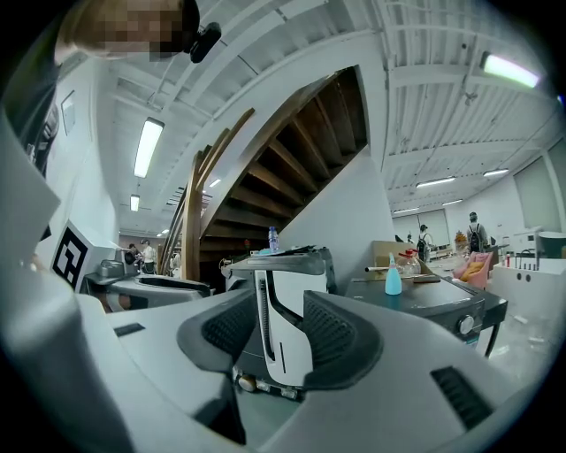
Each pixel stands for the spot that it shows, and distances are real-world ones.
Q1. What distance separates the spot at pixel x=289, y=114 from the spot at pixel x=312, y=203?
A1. Approximately 1.39 m

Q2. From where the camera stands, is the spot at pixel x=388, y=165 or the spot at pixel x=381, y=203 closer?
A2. The spot at pixel x=381, y=203

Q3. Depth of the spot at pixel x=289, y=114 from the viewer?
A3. Approximately 0.85 m

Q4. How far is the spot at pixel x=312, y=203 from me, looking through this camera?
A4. Approximately 2.07 m

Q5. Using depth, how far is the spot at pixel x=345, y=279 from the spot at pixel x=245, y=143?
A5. Approximately 2.13 m

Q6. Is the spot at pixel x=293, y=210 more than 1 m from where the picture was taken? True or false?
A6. True

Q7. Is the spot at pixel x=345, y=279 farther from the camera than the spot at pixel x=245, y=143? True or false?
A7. True

